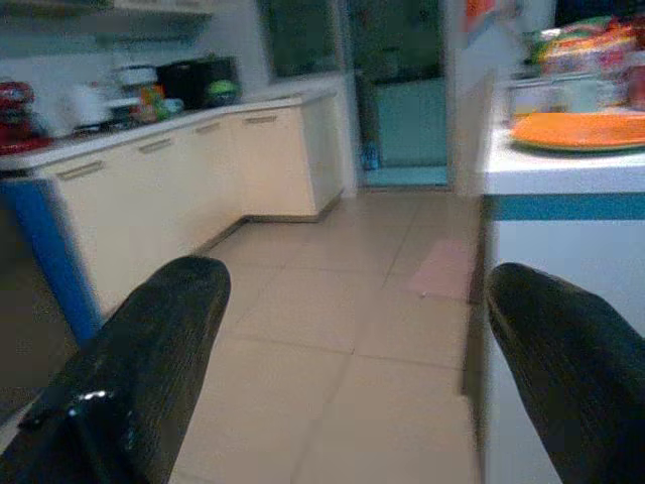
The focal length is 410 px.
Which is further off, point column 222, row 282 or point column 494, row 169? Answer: Point column 494, row 169.
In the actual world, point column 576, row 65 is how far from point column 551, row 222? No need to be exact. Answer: Approximately 0.46m.
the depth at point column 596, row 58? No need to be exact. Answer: Approximately 0.81m.
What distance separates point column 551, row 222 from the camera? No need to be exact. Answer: Approximately 0.56m.
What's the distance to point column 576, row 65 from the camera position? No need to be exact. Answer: Approximately 0.82m.
